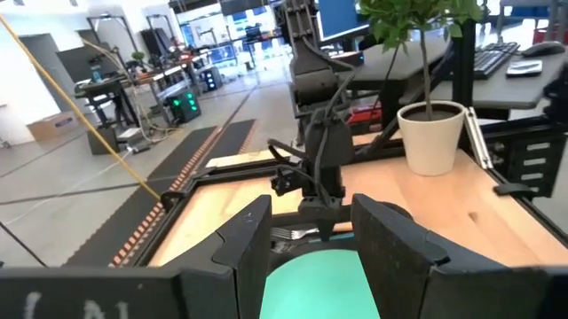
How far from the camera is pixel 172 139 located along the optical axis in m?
3.83

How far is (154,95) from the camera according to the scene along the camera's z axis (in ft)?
13.55

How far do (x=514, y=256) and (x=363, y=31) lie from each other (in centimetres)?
93.6

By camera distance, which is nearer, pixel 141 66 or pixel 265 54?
pixel 141 66

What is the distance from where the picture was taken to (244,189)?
0.77 m

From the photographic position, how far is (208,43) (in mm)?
5292

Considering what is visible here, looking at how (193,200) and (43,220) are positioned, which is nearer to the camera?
(193,200)

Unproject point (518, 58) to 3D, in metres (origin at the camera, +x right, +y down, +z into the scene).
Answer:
(0.826, -0.372, 1.010)

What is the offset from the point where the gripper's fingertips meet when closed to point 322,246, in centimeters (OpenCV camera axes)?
(5.7, 13.6, 41.9)

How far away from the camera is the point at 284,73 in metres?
5.67

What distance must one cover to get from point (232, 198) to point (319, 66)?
0.43 m

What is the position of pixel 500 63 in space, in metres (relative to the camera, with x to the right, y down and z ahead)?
(0.736, -0.340, 0.975)

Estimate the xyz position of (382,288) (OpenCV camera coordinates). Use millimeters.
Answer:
(27, 36, 81)

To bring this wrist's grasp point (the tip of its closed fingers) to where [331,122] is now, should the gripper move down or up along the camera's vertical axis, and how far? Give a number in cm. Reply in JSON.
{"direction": "up", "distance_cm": 6.9}

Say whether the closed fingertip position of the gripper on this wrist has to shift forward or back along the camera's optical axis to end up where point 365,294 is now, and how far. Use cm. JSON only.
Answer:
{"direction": "forward", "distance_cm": 30.4}

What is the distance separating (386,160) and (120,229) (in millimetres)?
2137

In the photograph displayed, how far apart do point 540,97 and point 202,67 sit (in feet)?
18.04

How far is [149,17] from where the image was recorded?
4.90m

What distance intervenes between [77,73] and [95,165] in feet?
3.75

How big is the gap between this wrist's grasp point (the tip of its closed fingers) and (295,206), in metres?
0.55

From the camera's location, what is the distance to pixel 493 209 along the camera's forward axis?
517 millimetres

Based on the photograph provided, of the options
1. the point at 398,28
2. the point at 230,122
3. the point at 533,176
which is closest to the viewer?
the point at 398,28

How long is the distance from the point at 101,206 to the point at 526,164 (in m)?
2.95

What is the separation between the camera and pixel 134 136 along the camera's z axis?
12.557ft

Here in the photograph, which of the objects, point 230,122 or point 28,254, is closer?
point 28,254

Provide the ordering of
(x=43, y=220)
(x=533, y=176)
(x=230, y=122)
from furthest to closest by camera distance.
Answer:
(x=230, y=122) → (x=43, y=220) → (x=533, y=176)

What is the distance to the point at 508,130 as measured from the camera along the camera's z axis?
0.71 metres
